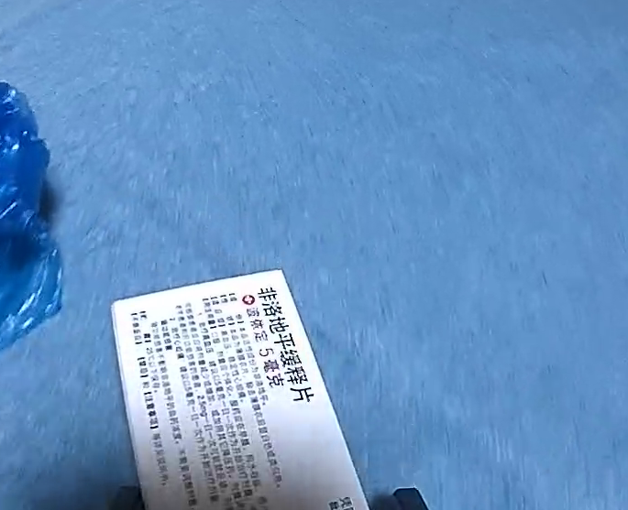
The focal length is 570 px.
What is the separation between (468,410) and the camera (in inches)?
5.16

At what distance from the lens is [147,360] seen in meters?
0.13

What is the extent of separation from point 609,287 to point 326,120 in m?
0.11

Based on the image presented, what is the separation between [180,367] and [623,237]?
0.467 ft

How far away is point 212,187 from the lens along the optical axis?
0.611ft

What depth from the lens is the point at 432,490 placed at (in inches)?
4.67

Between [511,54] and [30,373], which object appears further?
[511,54]

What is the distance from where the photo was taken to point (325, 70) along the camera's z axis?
23.1 centimetres

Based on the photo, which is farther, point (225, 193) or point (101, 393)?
point (225, 193)

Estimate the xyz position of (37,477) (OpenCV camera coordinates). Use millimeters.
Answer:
(-70, 55, 123)

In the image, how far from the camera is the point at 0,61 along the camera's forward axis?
10.92 inches

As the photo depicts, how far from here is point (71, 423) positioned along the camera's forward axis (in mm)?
133

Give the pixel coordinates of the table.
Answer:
(528,119)

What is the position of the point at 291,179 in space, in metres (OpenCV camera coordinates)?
(-0.007, -0.025, 0.186)

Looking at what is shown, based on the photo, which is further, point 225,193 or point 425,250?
point 225,193

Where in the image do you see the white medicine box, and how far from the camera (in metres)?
[244, 485], 0.106 metres

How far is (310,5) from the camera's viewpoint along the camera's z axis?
0.28 meters

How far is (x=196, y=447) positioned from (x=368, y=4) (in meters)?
0.24
